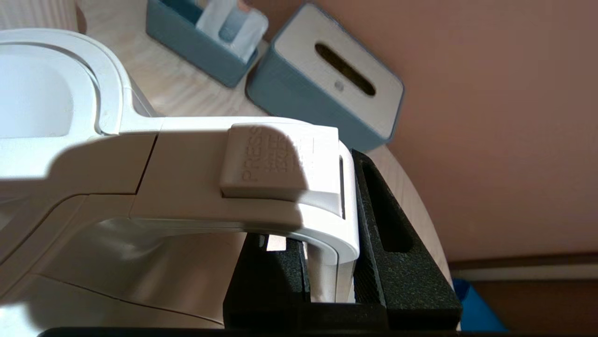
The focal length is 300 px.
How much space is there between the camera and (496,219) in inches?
23.15

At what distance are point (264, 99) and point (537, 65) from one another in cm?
32.4

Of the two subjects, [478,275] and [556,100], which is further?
[478,275]

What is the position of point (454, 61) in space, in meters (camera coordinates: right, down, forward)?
(0.195, -0.136, 0.377)

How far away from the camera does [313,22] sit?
357 millimetres

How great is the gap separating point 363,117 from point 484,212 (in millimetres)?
404

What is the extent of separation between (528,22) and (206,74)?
14.42 inches

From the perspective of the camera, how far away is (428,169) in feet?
1.775

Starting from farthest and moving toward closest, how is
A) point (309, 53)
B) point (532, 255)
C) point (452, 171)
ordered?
point (532, 255), point (452, 171), point (309, 53)

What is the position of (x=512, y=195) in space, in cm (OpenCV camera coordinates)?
(37.4, 4.6, 52.5)

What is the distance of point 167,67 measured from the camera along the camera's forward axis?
348 mm

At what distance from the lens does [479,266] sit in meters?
0.698

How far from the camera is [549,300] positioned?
625 mm

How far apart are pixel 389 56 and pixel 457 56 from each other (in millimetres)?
81

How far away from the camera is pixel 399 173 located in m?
0.480

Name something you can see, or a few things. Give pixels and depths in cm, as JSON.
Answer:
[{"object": "blue tissue box", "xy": [327, 79], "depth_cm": 33.3}]

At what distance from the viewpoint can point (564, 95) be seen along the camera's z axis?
1.196ft

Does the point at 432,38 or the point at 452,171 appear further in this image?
the point at 452,171
